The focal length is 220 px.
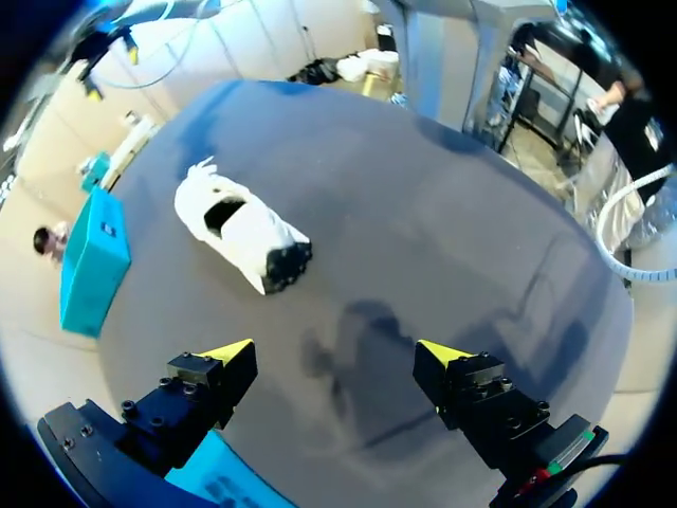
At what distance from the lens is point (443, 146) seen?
1.034 ft

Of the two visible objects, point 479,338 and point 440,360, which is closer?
point 440,360

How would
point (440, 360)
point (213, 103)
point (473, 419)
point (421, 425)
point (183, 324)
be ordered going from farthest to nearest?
point (213, 103), point (183, 324), point (421, 425), point (440, 360), point (473, 419)

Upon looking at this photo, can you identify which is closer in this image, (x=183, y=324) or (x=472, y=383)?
(x=472, y=383)

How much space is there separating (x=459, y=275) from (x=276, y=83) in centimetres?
69.9

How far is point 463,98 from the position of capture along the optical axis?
48.4 cm

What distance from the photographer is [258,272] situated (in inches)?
8.56

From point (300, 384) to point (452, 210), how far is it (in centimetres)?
29.7

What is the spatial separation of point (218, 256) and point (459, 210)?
0.362m

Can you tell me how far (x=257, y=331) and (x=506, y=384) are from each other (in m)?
0.268

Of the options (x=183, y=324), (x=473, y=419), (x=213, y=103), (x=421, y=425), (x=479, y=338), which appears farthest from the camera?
(x=213, y=103)

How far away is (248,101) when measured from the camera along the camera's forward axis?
0.494 meters

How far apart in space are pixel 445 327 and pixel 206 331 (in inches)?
12.50

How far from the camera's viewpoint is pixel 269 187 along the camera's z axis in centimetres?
34.2

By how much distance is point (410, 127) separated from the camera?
0.342 meters

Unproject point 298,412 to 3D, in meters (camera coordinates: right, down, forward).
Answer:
(-0.044, 0.181, 0.218)

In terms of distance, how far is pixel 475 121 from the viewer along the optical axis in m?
0.558

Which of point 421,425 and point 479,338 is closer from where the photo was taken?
point 421,425

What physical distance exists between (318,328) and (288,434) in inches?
5.76

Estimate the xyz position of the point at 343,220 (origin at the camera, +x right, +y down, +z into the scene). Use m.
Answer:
(0.009, -0.051, 0.295)

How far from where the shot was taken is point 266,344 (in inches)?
10.03

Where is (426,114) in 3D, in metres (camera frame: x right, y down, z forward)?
(0.309, -0.493, 0.603)

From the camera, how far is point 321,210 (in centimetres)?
30.8
